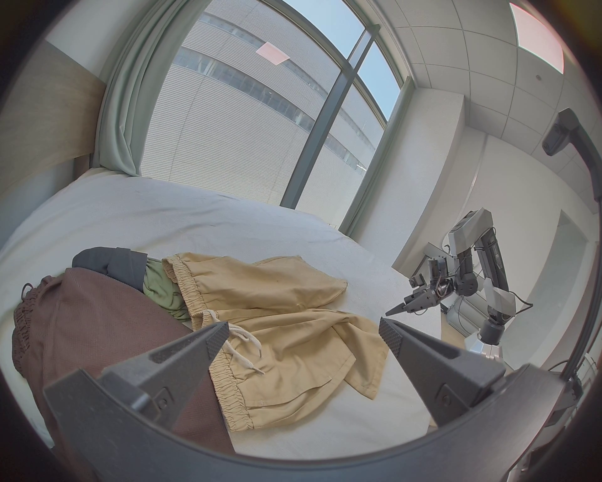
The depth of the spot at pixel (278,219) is 1028 millimetres.
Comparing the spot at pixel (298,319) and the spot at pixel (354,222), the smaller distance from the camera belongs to the spot at pixel (298,319).
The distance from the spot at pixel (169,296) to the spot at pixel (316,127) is 1648 millimetres.
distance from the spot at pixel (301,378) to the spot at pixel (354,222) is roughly 2107 millimetres
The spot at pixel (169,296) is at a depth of 214 millimetres.
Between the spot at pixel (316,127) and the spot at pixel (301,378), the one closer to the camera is the spot at pixel (301,378).
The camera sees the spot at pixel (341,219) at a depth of 2238 millimetres.
